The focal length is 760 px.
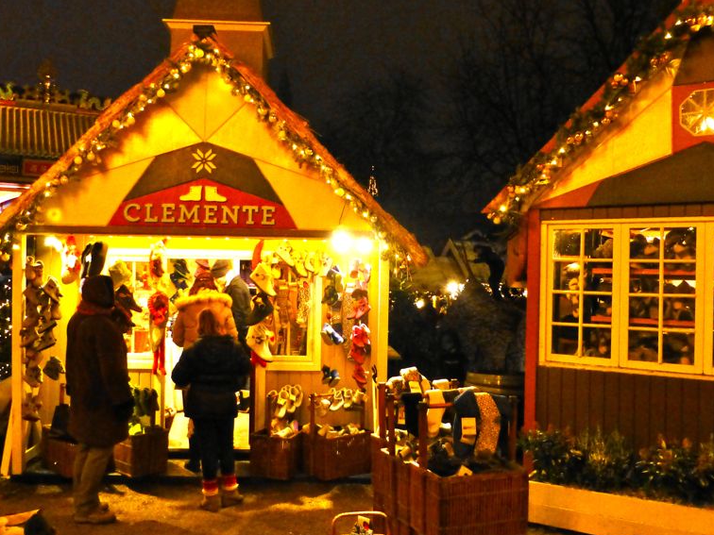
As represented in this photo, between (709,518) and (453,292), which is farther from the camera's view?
(453,292)

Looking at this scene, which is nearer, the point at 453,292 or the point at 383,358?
the point at 383,358

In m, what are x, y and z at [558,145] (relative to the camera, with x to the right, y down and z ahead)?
(1.87, -1.13, 7.10)

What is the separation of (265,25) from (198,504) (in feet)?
18.7

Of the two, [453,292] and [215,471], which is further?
[453,292]

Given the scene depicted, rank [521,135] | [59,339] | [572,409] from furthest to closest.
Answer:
[521,135] > [59,339] > [572,409]

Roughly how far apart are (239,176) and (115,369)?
260 cm

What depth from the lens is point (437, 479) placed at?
4.71 meters

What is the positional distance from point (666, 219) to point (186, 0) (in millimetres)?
6170

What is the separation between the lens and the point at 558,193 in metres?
7.22

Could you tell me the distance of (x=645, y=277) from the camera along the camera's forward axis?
6.88m

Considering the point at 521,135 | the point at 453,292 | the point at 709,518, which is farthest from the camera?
the point at 521,135

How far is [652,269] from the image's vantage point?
6836 millimetres

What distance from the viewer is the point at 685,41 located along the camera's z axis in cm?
662

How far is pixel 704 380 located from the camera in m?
6.55

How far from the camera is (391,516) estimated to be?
5.34 meters

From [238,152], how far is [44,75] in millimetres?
14879

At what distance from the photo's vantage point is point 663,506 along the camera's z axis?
6.23m

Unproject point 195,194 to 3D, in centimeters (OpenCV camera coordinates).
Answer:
(-168, -75, 784)

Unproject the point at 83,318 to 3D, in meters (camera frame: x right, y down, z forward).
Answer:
(-2.27, 0.42, 6.28)

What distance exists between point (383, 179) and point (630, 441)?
33.9 metres

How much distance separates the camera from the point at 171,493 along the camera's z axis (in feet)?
24.1

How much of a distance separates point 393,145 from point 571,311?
33393 millimetres
